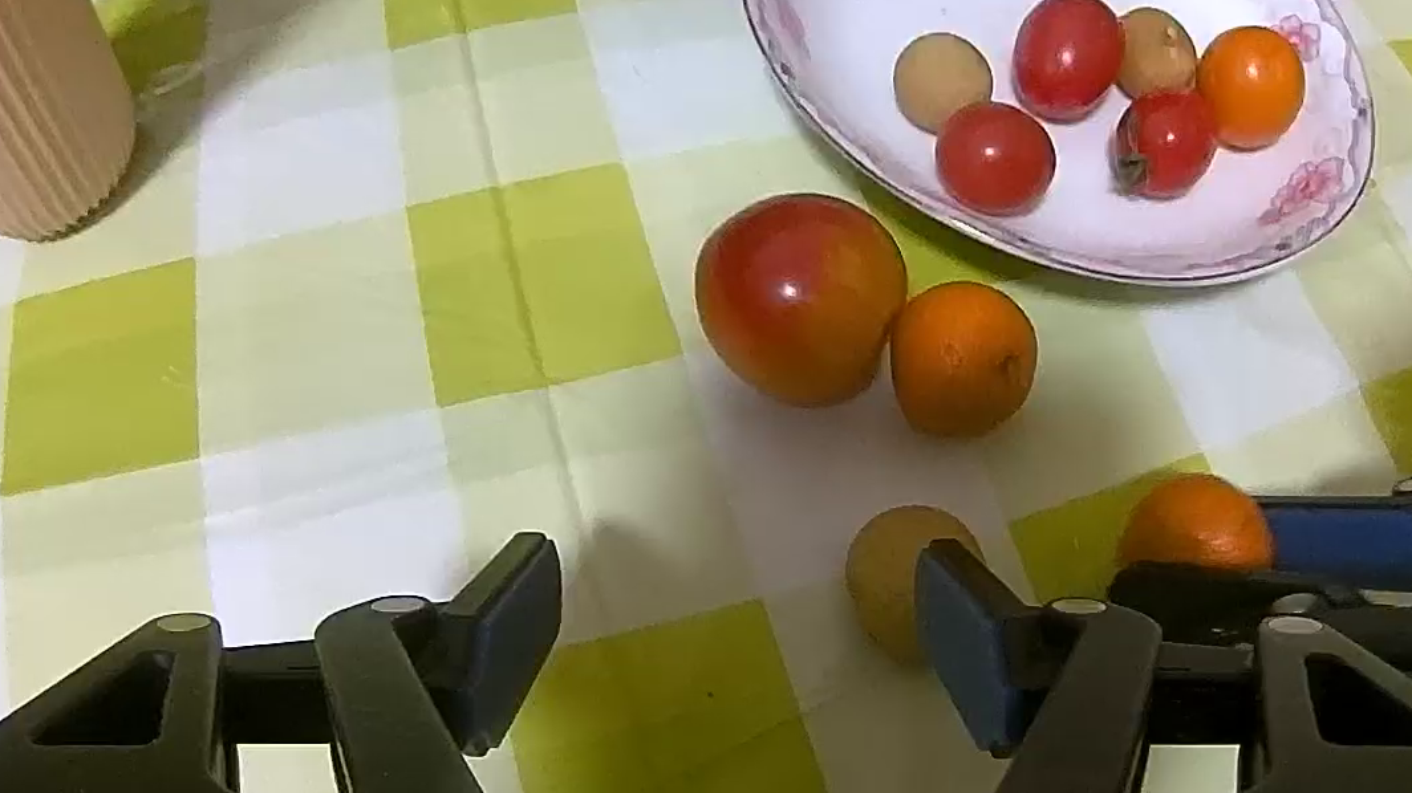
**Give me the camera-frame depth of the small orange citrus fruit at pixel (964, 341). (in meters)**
0.200 m

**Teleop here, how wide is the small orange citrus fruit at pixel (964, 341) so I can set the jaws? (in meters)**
0.031 m

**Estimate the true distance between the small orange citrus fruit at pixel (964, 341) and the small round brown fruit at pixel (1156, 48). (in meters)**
0.114 m

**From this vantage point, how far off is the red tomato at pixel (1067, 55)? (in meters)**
0.241 m

